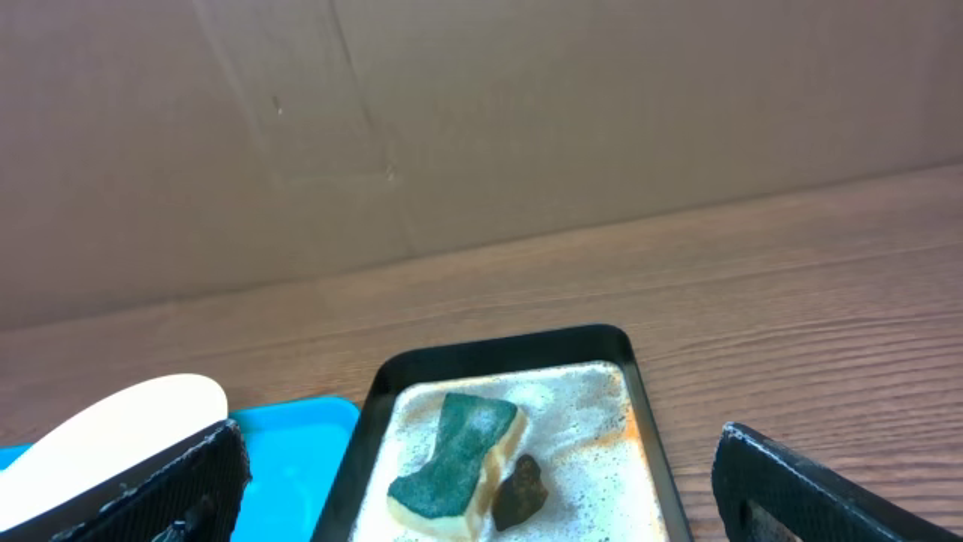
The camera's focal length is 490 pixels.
Query: The teal tray located at (x=295, y=431), left of the hand or right of it?
Result: left
Query: Relative to the hand, does the green-topped sponge located at (x=440, y=497) fall on the left or right?
Result: left
Query: End effector frame, image vertical: up or down toward the green-topped sponge located at (x=440, y=497)?
Result: down
Query: Could you estimate how far the black tray located at (x=563, y=347) is from the fingertips of the gripper? I need it in mm.
Result: 281
Query: Along the tool's pointing axis, how far past the tip is the green-topped sponge located at (x=440, y=497)? I need it in mm.
Result: 118
